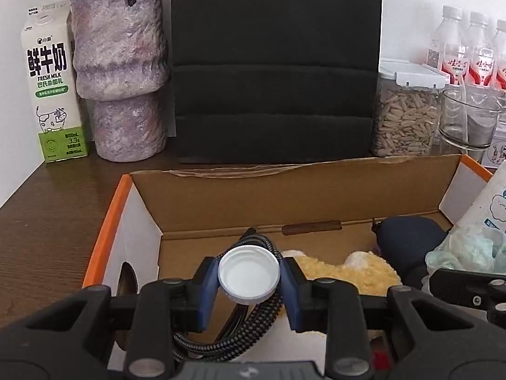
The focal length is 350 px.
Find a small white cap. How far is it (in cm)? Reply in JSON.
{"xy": [248, 268], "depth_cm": 14.0}
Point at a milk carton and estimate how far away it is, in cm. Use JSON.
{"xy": [47, 35], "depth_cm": 38.5}
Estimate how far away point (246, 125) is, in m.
0.435
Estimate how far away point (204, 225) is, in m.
0.313
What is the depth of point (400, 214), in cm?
33.7
